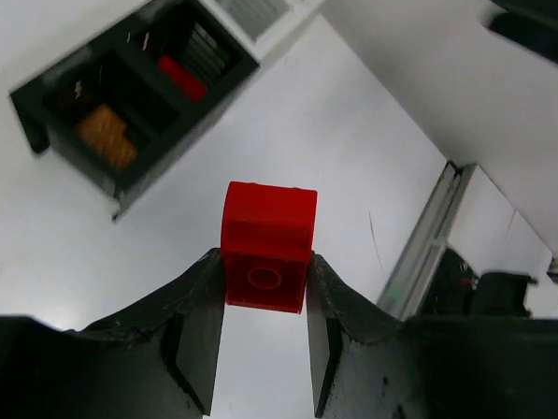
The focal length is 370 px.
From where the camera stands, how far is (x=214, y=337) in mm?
119

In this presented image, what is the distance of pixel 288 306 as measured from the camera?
15.6cm

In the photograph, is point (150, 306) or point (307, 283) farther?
point (307, 283)

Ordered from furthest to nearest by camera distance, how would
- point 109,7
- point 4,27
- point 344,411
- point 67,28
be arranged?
point 109,7 → point 67,28 → point 4,27 → point 344,411

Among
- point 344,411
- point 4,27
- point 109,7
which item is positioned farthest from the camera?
point 109,7

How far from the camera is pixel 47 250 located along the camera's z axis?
1.191ft

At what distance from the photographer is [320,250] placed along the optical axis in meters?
0.51

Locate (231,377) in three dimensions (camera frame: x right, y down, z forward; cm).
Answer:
(-5.5, 19.5, 42.0)

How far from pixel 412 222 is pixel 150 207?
414 millimetres

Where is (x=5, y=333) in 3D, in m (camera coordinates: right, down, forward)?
(-0.026, 0.012, 0.034)

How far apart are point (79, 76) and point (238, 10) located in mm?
229

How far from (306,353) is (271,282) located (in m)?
0.36

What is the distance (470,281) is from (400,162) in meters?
0.23

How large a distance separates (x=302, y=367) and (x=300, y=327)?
48 mm

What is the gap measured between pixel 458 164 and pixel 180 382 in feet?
2.49

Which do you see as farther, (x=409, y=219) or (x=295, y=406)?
(x=409, y=219)

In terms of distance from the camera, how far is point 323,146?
55.2 cm

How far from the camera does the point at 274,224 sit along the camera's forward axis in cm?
13.2

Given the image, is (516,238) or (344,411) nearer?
(344,411)

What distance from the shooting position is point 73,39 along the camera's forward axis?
41.7cm

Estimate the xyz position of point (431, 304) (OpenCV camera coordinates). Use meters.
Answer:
(0.242, 0.150, 0.575)

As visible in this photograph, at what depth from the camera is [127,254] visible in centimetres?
39.6

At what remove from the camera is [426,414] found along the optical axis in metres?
0.04
